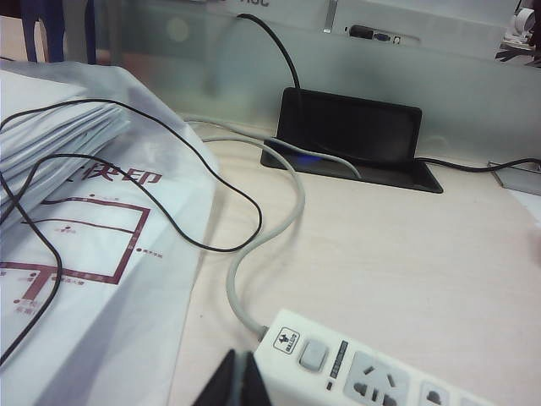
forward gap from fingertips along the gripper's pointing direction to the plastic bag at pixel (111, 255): 175 mm
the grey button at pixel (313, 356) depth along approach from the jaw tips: 95 mm
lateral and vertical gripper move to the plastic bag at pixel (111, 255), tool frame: 121 mm to the left, then 99 mm down
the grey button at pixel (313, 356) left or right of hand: right
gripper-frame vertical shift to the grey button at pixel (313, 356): 115 mm down
